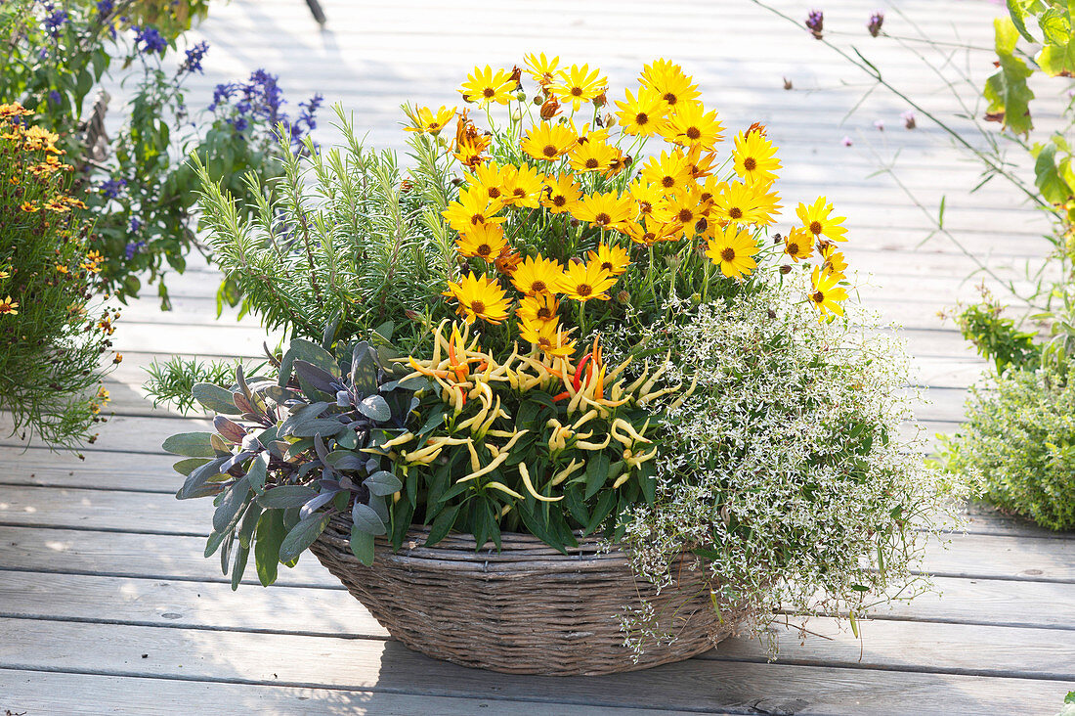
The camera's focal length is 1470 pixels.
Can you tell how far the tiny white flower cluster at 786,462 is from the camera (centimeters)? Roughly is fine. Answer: 131 cm
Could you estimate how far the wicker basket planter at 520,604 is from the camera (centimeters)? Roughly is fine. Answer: 133 cm
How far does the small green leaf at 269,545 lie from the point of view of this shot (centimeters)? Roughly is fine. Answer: 135 cm
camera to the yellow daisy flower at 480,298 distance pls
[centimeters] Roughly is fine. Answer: 131 cm
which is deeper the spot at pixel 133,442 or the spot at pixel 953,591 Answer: The spot at pixel 133,442
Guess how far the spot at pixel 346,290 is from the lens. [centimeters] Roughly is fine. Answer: 141 cm
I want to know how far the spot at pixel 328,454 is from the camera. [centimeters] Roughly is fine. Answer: 130 cm
